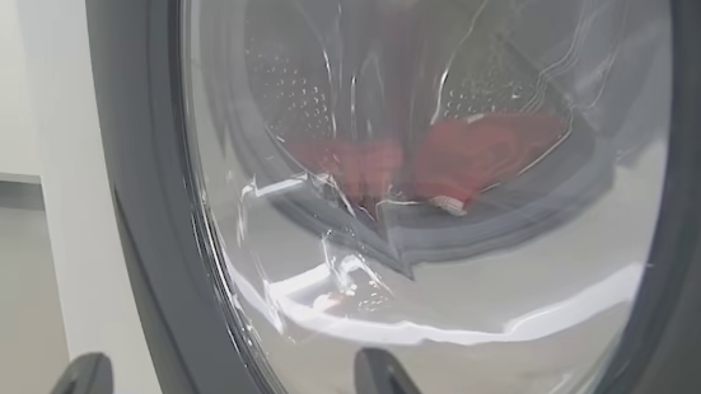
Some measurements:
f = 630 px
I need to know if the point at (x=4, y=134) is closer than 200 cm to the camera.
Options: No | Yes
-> Yes
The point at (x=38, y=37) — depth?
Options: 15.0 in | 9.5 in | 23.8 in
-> 15.0 in
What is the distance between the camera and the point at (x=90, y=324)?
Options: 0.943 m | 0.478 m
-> 0.478 m
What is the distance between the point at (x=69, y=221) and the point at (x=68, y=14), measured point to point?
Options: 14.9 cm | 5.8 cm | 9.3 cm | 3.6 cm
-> 14.9 cm
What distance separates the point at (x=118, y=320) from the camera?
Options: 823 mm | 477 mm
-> 477 mm
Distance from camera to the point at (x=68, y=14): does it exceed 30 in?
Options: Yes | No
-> No
